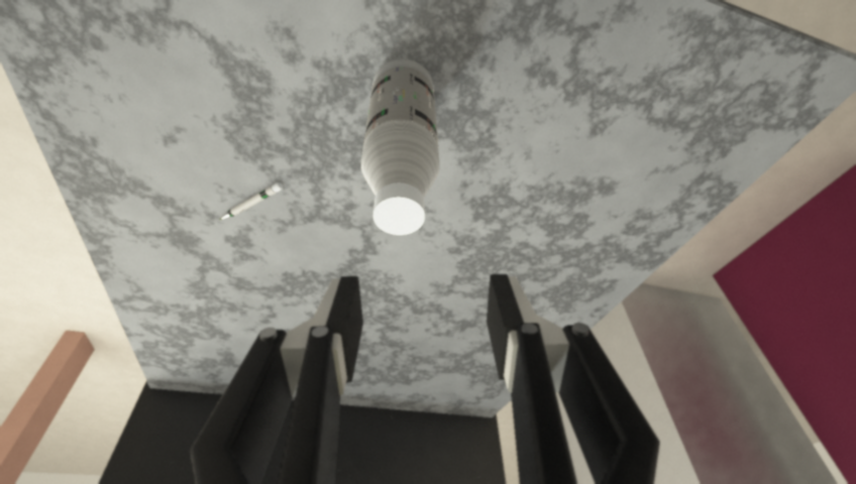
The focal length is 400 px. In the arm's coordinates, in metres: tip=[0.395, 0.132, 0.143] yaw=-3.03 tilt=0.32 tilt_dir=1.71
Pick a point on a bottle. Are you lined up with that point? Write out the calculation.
Bottle: at (401, 145)
Going straight down, the gripper lands at: (418, 46)
Error right in the picture ≈ -0.012 m
Error up in the picture ≈ -0.013 m
Picture right, in the arm's axes = (cos(yaw), sin(yaw)) = (cos(-3.03), sin(-3.03)) = (-0.994, -0.111)
Picture up, in the arm's axes = (-sin(yaw), cos(yaw)) = (0.111, -0.994)
Move = error right · picture right + error up · picture up = -0.012 · (-0.994, -0.111) + (-0.013) · (0.111, -0.994) = (0.010, 0.014) m
New position = tip + move = (0.395, 0.132) + (0.010, 0.014) = (0.405, 0.146) m
Length of the move = √(0.010² + 0.014²) = 0.017 m
Lined up (within 0.02 m)? 0.017 < 0.02, so yes
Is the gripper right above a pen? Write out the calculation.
Pen: at (253, 200)
Going straight down, the gripper lands at: (418, 46)
Error right in the picture ≈ -0.175 m
Error up in the picture ≈ -0.148 m
Picture right, in the arm's axes = (cos(yaw), sin(yaw)) = (cos(-3.03), sin(-3.03)) = (-0.994, -0.111)
Picture up, in the arm's axes = (-sin(yaw), cos(yaw)) = (0.111, -0.994)
Move = error right · picture right + error up · picture up = -0.175 · (-0.994, -0.111) + (-0.148) · (0.111, -0.994) = (0.158, 0.167) m
New position = tip + move = (0.395, 0.132) + (0.158, 0.167) = (0.553, 0.299) m
Length of the move = √(0.158² + 0.167²) = 0.230 m
Lined up (within 0.02 m)? 0.230 ≥ 0.02, so no
